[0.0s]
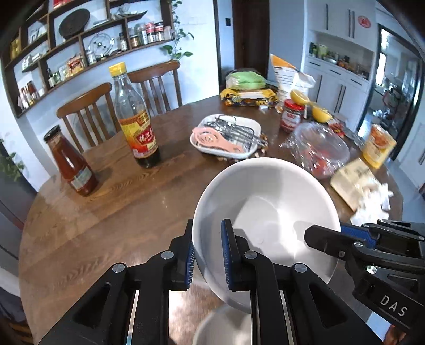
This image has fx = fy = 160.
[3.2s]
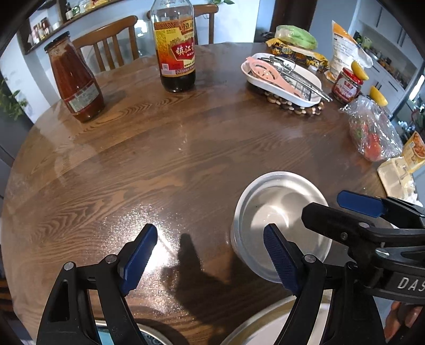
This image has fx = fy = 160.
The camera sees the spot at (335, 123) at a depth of 24.8 centimeters.
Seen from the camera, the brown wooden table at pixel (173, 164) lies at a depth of 19.4 centimeters.
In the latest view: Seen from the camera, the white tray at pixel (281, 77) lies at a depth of 22.0 centimeters.
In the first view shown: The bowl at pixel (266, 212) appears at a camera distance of 14.6 centimeters.
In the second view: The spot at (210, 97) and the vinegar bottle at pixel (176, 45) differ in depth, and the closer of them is the vinegar bottle at pixel (176, 45).
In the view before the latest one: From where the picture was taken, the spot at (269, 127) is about 45.7 centimeters away.
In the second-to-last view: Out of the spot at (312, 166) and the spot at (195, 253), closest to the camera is the spot at (195, 253).
